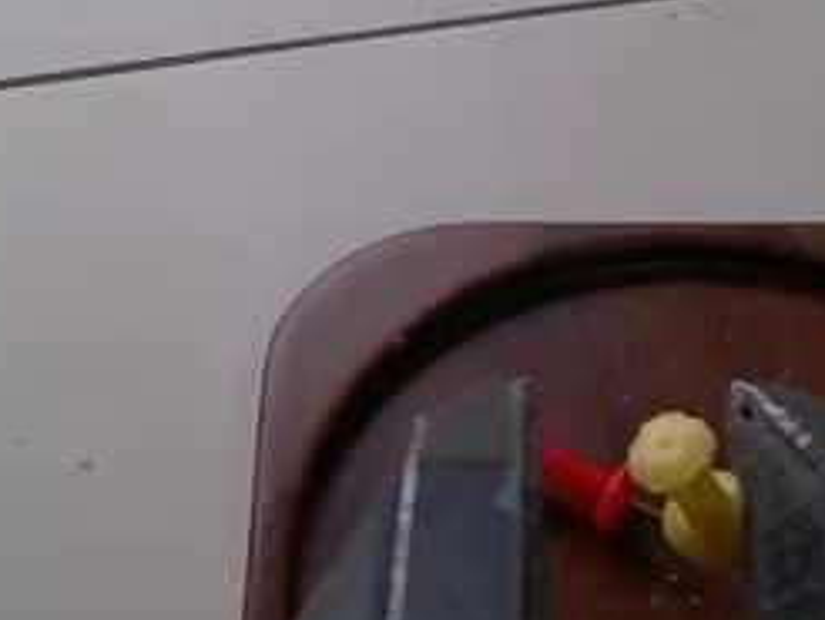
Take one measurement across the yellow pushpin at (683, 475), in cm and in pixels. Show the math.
Real size: about 1.6 cm
Opposite edges: (654, 421), (727, 557)
Size in pixels = sqrt((727 - 654)^2 + (557 - 421)^2) = 154 px
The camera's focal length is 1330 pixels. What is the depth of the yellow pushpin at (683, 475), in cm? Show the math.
Distance from the camera = focal length * real size / size in pixels = 1330 * 1.6 / 154 = 13.8 cm
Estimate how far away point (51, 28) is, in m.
0.199
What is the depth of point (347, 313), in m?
0.153
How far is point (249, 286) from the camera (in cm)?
17.0
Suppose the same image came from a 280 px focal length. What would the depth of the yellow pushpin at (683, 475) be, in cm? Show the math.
Distance from the camera = focal length * real size / size in pixels = 280 * 1.6 / 154 = 2.9 cm
